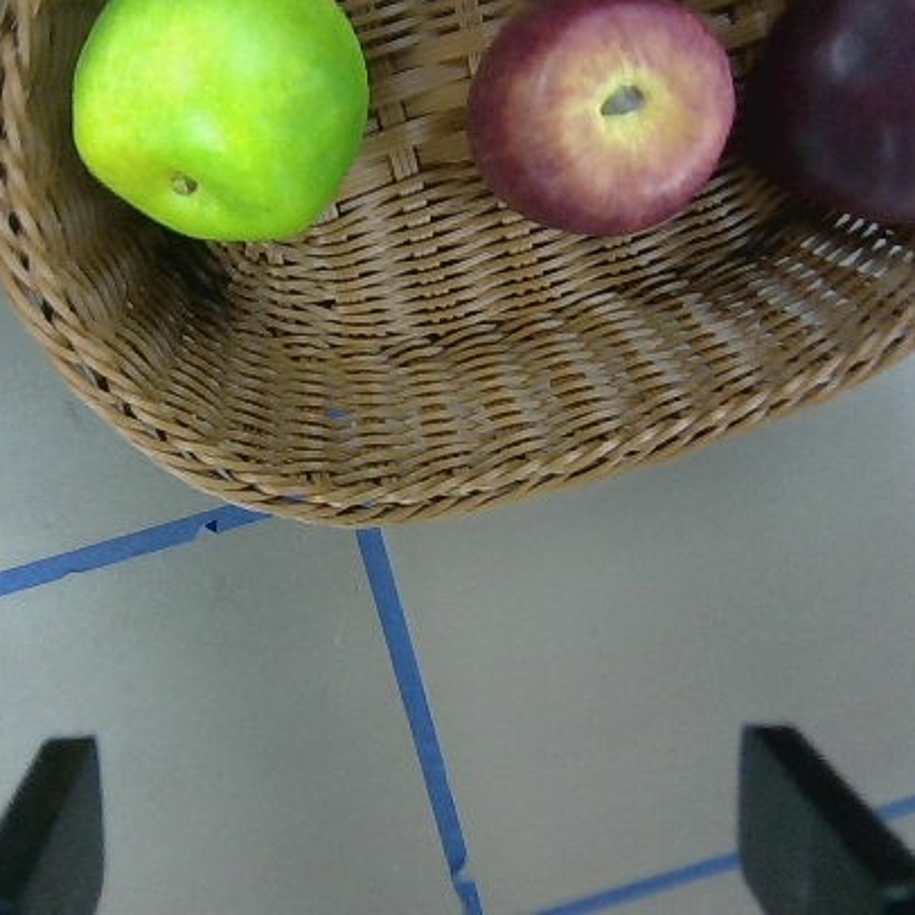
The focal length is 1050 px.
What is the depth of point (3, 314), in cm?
36.8
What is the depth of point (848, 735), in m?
0.468
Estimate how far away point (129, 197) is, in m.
0.292
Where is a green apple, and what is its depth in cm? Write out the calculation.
Position in the image: (219, 91)
Edges: (92, 27), (352, 157)
Size in the image = √((352 - 92)² + (157 - 27)²) = 291 px
Real size ≈ 7.7 cm
Depth = focal length · real size / size in the image = 1050 · 7.7 / 291 = 27.8 cm
